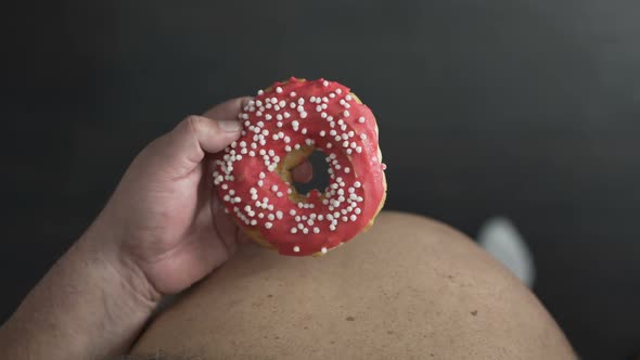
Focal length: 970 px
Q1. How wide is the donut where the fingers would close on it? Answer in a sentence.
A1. The true width of the donut is 0.089 meters.

